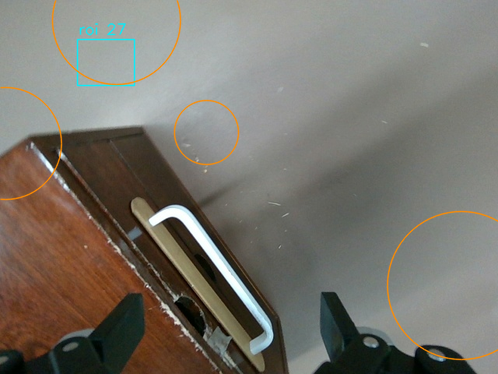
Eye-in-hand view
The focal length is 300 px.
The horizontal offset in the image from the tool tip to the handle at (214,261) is 2 cm left.
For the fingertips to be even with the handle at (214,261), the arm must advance 9 cm.
